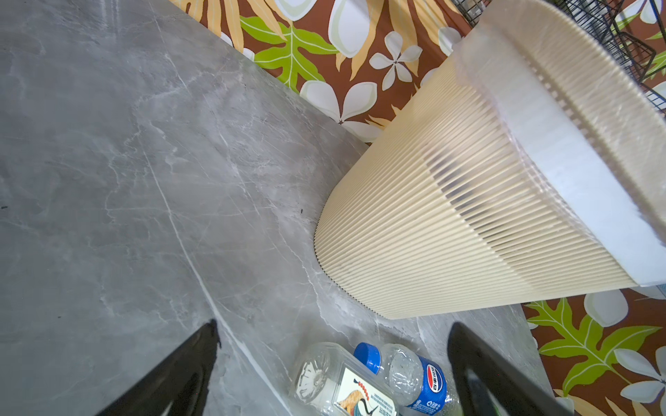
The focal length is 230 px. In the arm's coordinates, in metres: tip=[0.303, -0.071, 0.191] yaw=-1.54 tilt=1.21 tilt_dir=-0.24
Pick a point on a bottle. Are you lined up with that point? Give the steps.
Bottle: at (336, 384)
Spot straight below the gripper: (212, 373)
Gap right in the image ≈ 0.087 m
Gap up in the image ≈ -0.009 m
Image right, in the arm's axes = (cos(yaw), sin(yaw)) = (cos(-1.54), sin(-1.54)) = (0.031, -1.000)
Image up, in the arm's axes = (-sin(yaw), cos(yaw)) = (1.000, 0.031)
Move = gap right × image right + gap up × image up = 0.087 × (0.031, -1.000) + (-0.009) × (1.000, 0.031) = (-0.006, -0.087) m
New position = tip + move = (0.303, -0.071) + (-0.006, -0.087) = (0.297, -0.158) m
Length of the move = √((-0.006)² + (-0.087)²) = 0.087 m
Lined up (within 0.02 m)? 0.087 ≥ 0.02, so no
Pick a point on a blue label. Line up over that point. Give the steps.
Blue label: at (431, 400)
Spot straight below the gripper: (212, 373)
Gap right in the image ≈ 0.232 m
Gap up in the image ≈ -0.020 m
Image right, in the arm's axes = (cos(yaw), sin(yaw)) = (cos(-1.54), sin(-1.54)) = (0.031, -1.000)
Image up, in the arm's axes = (-sin(yaw), cos(yaw)) = (1.000, 0.031)
Move = gap right × image right + gap up × image up = 0.232 × (0.031, -1.000) + (-0.020) × (1.000, 0.031) = (-0.013, -0.233) m
New position = tip + move = (0.303, -0.071) + (-0.013, -0.233) = (0.290, -0.304) m
Length of the move = √((-0.013)² + (-0.233)²) = 0.233 m
Lined up already (within 0.02 m)? 0.233 ≥ 0.02, so no
